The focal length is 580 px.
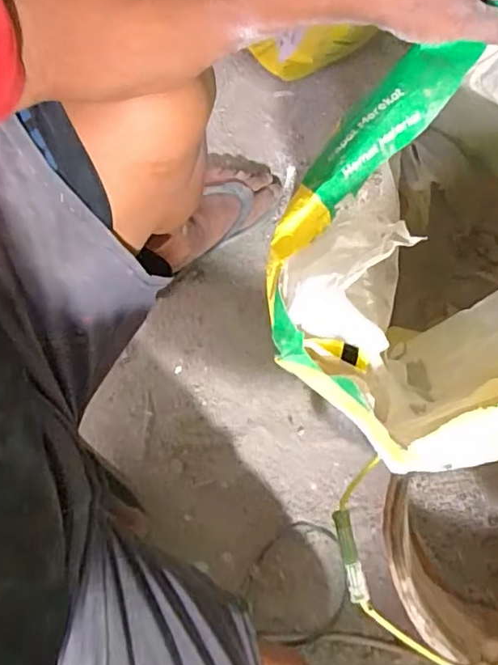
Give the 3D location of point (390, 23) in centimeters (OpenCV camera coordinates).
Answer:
(8.9, -19.6, 32.4)

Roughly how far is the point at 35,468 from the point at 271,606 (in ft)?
1.58

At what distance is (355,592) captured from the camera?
0.57 meters

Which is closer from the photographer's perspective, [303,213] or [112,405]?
[303,213]

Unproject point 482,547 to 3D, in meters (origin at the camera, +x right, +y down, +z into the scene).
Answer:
(0.264, 0.226, 0.689)

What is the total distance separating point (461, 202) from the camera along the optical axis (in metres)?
0.65

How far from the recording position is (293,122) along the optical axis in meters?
0.79

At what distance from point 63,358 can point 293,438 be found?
0.37 meters

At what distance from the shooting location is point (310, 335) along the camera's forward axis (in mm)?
356

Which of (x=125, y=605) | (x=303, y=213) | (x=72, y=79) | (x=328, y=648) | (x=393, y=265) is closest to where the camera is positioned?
(x=72, y=79)

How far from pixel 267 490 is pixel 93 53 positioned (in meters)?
0.59

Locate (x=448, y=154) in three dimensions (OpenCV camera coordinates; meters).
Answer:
(0.233, -0.210, 0.625)

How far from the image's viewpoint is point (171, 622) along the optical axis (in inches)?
21.72

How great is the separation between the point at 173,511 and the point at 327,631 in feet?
0.75

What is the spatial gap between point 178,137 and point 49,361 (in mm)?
208

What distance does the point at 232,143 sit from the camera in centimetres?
79.9

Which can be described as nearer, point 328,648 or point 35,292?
point 35,292

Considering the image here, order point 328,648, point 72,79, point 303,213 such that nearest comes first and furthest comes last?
1. point 72,79
2. point 303,213
3. point 328,648

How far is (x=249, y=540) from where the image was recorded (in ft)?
2.55

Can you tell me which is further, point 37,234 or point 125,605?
point 125,605

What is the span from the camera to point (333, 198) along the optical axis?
365mm

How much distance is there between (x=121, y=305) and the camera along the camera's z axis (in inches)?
19.55

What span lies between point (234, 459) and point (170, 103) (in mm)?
514
